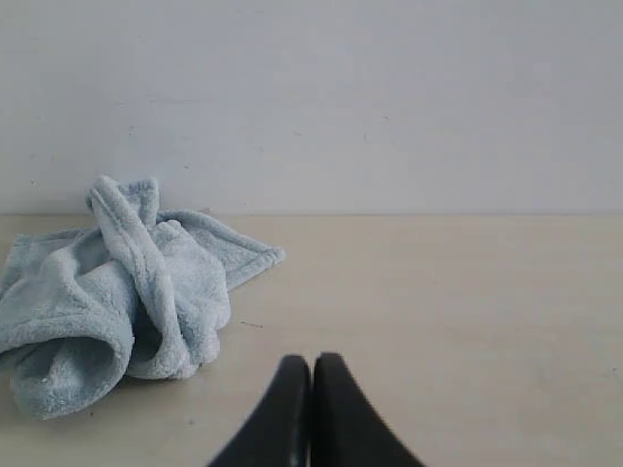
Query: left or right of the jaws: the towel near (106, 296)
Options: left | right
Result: left
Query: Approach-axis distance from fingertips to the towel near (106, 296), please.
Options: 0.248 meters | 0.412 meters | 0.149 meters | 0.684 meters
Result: 0.248 meters
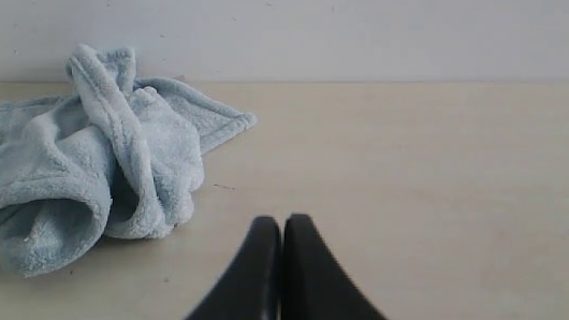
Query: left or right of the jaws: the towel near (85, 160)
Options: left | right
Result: left
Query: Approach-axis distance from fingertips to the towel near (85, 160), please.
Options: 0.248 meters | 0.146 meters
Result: 0.248 meters
